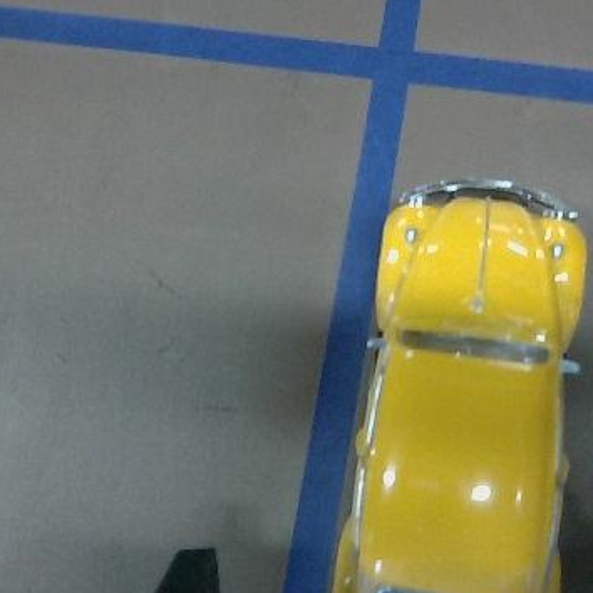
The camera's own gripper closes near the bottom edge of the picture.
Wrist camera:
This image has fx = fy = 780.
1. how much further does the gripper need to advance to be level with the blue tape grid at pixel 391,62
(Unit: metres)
About 0.072 metres
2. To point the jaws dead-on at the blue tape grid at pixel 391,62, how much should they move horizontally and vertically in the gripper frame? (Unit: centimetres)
Left 1.2 centimetres; up 11.4 centimetres
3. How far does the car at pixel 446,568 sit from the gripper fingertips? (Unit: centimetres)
About 2.4 centimetres
